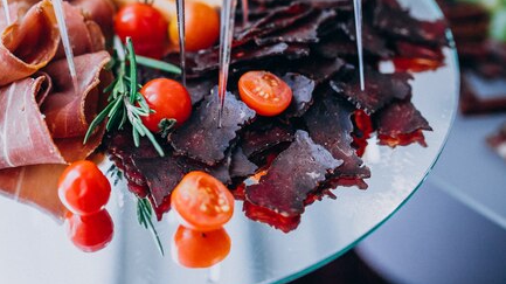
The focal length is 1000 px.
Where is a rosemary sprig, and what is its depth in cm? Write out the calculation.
Pixel: (129, 95)
Endpoints: (129, 37), (136, 146)
Size in pixels = √((136 - 129)² + (146 - 37)²) = 109 px
Physical size ≈ 5.0 cm
Depth = focal length · physical size / size in pixels = 1000 · 5.0 / 109 = 45.9 cm
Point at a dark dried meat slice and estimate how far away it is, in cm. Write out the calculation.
Pixel: (289, 182)
Endpoints: (257, 219), (321, 146)
Size in pixels = √((321 - 257)² + (219 - 146)²) = 97 px
Physical size ≈ 4.2 cm
Depth = focal length · physical size / size in pixels = 1000 · 4.2 / 97 = 43.3 cm
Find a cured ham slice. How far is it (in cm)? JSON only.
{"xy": [9, 130], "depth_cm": 45.0}
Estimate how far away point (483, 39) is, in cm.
72.2
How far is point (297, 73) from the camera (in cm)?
48.9
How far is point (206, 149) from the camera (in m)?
0.45
